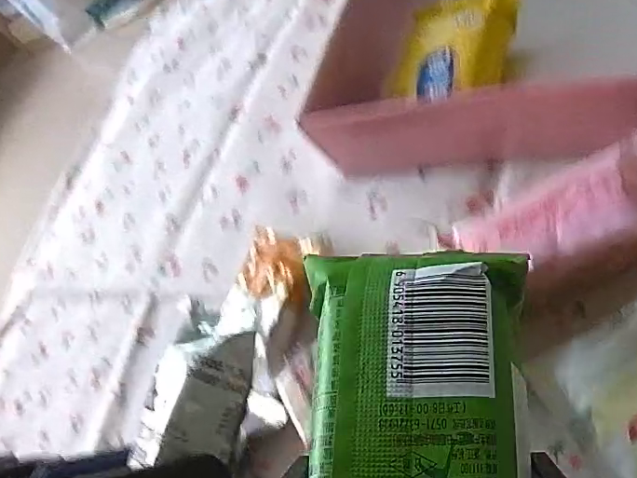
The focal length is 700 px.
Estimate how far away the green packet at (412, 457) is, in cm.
12.1
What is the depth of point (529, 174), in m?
0.29
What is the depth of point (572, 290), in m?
0.25
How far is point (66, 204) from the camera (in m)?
0.49
